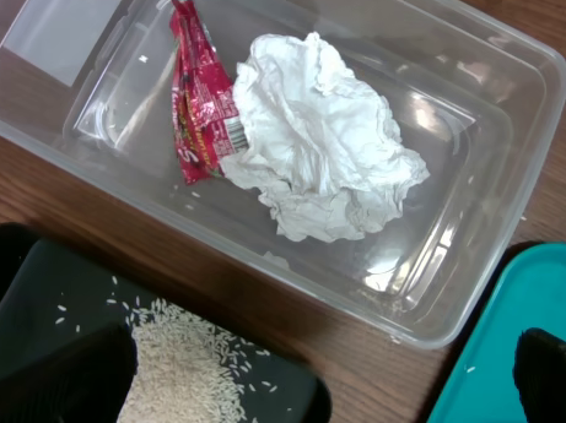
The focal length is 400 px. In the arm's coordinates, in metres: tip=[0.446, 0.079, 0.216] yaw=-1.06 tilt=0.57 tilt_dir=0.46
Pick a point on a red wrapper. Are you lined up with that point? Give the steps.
Red wrapper: pixel (209, 130)
Where the gripper would land: (315, 279)
Gap right in the picture ≈ -0.080 m
Gap up in the picture ≈ 0.110 m
Picture right, in the arm's axes = (cos(yaw), sin(yaw)) = (cos(-1.06), sin(-1.06)) = (0.489, -0.872)
Picture up, in the arm's axes = (-sin(yaw), cos(yaw)) = (0.872, 0.489)
Move = gap right × picture right + gap up × picture up = -0.080 × (0.489, -0.872) + 0.110 × (0.872, 0.489) = (0.057, 0.124) m
Target = tip + move = (0.446, 0.079) + (0.057, 0.124) = (0.503, 0.203) m
Length of the move = √(0.057² + 0.124²) = 0.136 m
Lined up (within 0.02 m)? 0.136 ≥ 0.02, so no
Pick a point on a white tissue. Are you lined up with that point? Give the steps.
White tissue: pixel (332, 169)
Where the gripper would land: (315, 279)
Gap right in the picture ≈ 0.011 m
Gap up in the picture ≈ 0.081 m
Picture right, in the arm's axes = (cos(yaw), sin(yaw)) = (cos(-1.06), sin(-1.06)) = (0.489, -0.872)
Picture up, in the arm's axes = (-sin(yaw), cos(yaw)) = (0.872, 0.489)
Move = gap right × picture right + gap up × picture up = 0.011 × (0.489, -0.872) + 0.081 × (0.872, 0.489) = (0.076, 0.030) m
Target = tip + move = (0.446, 0.079) + (0.076, 0.030) = (0.522, 0.109) m
Length of the move = √(0.076² + 0.030²) = 0.082 m
Lined up (within 0.02 m)? 0.082 ≥ 0.02, so no
